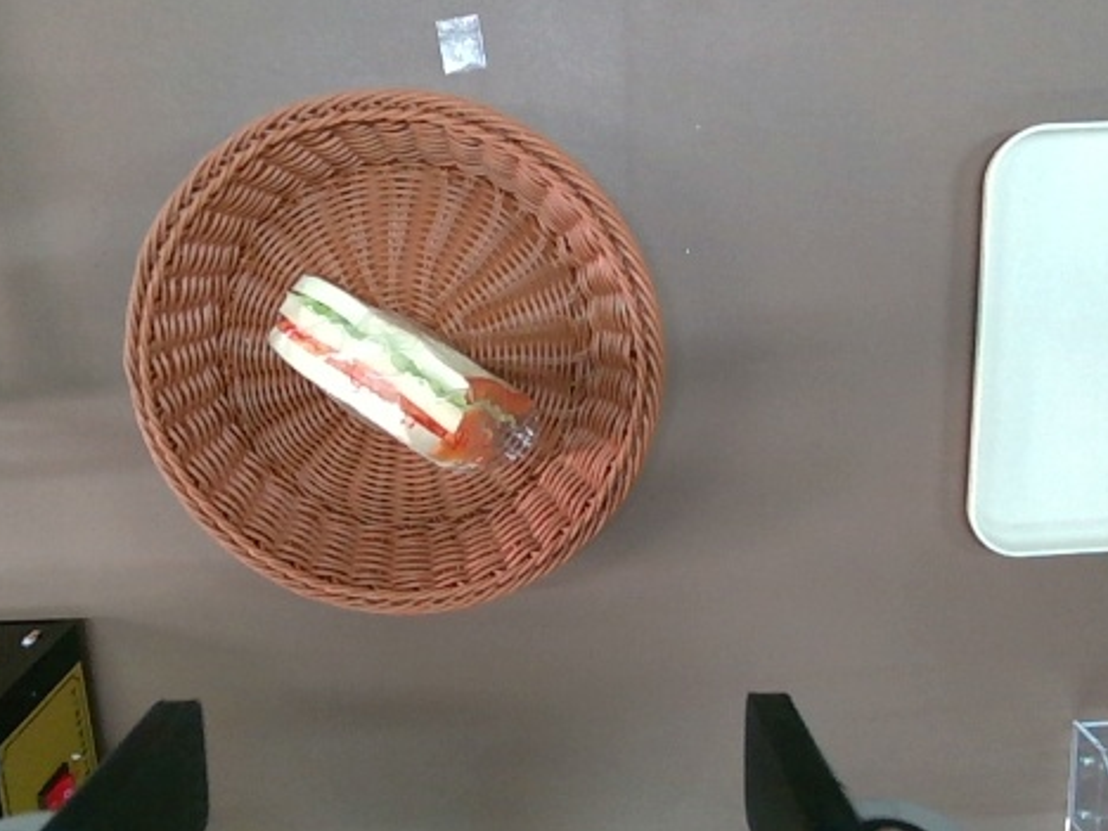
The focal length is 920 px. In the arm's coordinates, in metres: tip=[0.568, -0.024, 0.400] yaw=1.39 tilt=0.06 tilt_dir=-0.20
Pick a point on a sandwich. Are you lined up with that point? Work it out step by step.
Sandwich: at (413, 384)
Going straight down, the gripper lands at: (513, 315)
Error right in the image ~ -0.048 m
Error up in the image ~ -0.019 m
Image right, in the arm's axes = (cos(yaw), sin(yaw)) = (cos(1.39), sin(1.39)) = (0.180, 0.984)
Image up, in the arm's axes = (-sin(yaw), cos(yaw)) = (-0.984, 0.180)
Move = error right * image right + error up * image up = -0.048 * (0.180, 0.984) + (-0.019) * (-0.984, 0.180) = (0.010, -0.051) m
Target = tip + move = (0.568, -0.024) + (0.010, -0.051) = (0.578, -0.075) m
Length of the move = sqrt(0.010**2 + (-0.051)**2) = 0.052 m
Lined up (within 0.02 m)? 0.052 >= 0.02, so no
